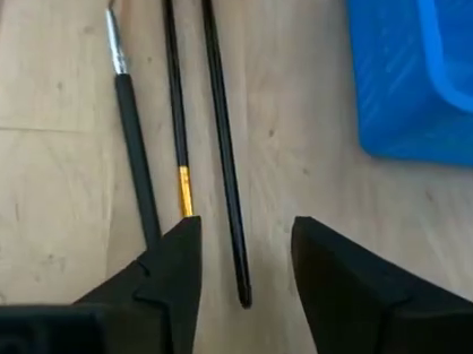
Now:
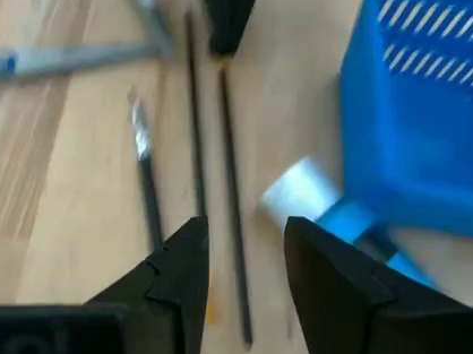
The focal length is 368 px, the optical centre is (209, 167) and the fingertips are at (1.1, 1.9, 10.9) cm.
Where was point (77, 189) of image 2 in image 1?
[22, 121]
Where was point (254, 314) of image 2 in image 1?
[249, 264]
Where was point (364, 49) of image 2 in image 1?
out of view
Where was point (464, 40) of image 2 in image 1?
out of view
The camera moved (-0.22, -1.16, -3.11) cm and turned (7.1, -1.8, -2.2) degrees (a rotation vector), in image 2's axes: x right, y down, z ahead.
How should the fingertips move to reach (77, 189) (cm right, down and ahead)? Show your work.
Same point in image 1: (22, 121)
Lens distortion: small
With the camera's turn undone = (22, 121) rotated by (-7.1, 1.8, 2.2) degrees = (39, 160)
Shift in x = 39 - 77 = -38 px
Pixels from centre = 39 - 209 = -170 px
Depth = (focal length * move right - pixels from centre * move ahead) / shift = (368 * (-0.22) - (-170) * (-3.11)) / (-38) = (-80.96 - 528.7) / (-38) = -609.66 / (-38) = 16.0 cm
Right of the camera = (x - centre x) * depth / focal length = (77 - 209) * 16.0 / 368 = -5.7 cm
Down from the camera = (y - centre y) * depth / focal length = (189 - 167) * 16.0 / 368 = 1.0 cm
From the fingertips = (right, down, depth) - fingertips = (-5.7, 1.0, 16.0) - (1.1, 1.9, 10.9) = (-6.8, -0.9, 5.1) cm
Is that point where the fingertips would close? no
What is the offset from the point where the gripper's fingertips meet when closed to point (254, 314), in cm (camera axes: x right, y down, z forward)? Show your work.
Same point in image 1: (249, 264)
Lens distortion: small
With the camera's turn undone = (249, 264) rotated by (-7.1, 1.8, 2.2) degrees = (258, 317)
Shift in x = 258 - 254 = 4 px, too small to triangulate
Depth: about 14.3 cm
Right of the camera = (x - centre x) * depth / focal length = (254 - 209) * 14.3 / 368 = 1.7 cm
Down from the camera = (y - centre y) * depth / focal length = (314 - 167) * 14.3 / 368 = 5.7 cm
From the fingertips = (right, down, depth) - fingertips = (1.7, 5.7, 14.3) - (1.1, 1.9, 10.9) = (0.6, 3.8, 3.4) cm
Is that point where the fingertips would close? no
